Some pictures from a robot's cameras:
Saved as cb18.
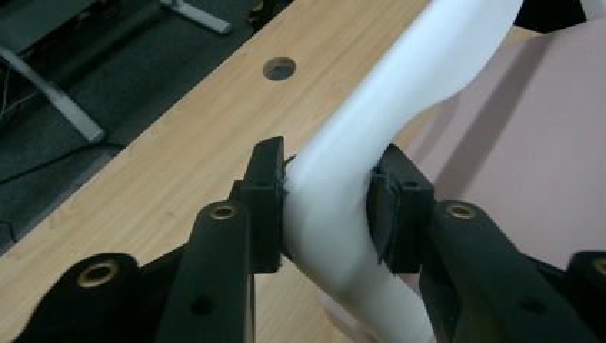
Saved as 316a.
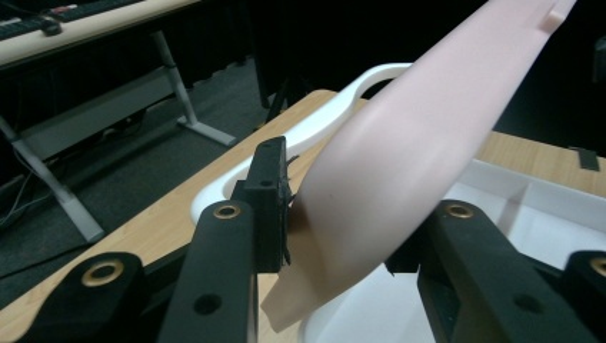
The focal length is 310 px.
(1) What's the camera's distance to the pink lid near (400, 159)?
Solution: It's 7.0 cm away.
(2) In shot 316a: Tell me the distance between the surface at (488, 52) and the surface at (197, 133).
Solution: Somewhere around 190.6 cm.
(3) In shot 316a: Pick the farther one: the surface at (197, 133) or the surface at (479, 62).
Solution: Probably the surface at (197, 133).
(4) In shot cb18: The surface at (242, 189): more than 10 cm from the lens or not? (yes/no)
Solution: No.
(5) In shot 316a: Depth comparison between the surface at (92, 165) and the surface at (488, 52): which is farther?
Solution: The surface at (92, 165) is the farther one.
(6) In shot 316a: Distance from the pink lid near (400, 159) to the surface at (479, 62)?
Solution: Best guess: 3.6 cm.
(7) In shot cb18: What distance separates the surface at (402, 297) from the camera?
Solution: The camera is 10.5 cm from the surface at (402, 297).
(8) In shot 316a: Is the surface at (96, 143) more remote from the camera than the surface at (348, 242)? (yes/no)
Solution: Yes.
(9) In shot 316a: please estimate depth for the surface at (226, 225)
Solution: 7.2 cm.
